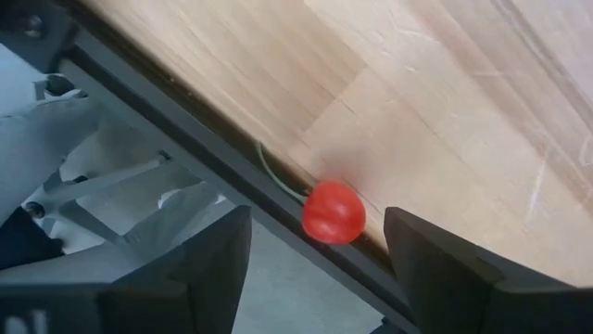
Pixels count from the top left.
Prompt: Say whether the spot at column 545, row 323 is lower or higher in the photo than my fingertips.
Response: Lower.

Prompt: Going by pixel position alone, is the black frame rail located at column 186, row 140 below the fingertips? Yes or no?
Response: No.

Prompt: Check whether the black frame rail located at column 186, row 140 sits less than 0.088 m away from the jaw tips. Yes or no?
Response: Yes.

